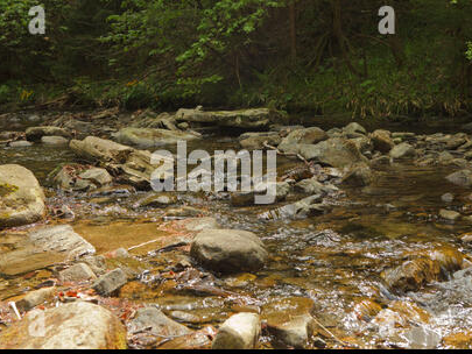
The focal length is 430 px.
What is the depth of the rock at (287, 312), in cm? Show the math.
Edges: (261, 317), (312, 300)
Physical size ≈ 35.2 cm
Size in the image = √((312 - 261)² + (317 - 300)²) = 54 px
Distance from the camera = focal length × physical size / size in the image = 430 × 35.2 / 54 = 280.3 cm
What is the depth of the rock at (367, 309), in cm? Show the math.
Edges: (357, 318), (380, 304)
Physical size ≈ 18.0 cm
Size in the image = √((380 - 357)² + (318 - 304)²) = 27 px
Distance from the camera = focal length × physical size / size in the image = 430 × 18.0 / 27 = 286.7 cm
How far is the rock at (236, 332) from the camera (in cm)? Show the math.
Edges: (217, 330), (260, 330)
Physical size ≈ 22.2 cm
Size in the image = 260 - 217 = 43 px
Distance from the camera = focal length × physical size / size in the image = 430 × 22.2 / 43 = 222.0 cm
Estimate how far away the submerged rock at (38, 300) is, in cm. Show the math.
Edges: (16, 307), (56, 288)
Physical size ≈ 28.8 cm
Size in the image = √((56 - 16)² + (307 - 288)²) = 44 px
Distance from the camera = focal length × physical size / size in the image = 430 × 28.8 / 44 = 281.5 cm
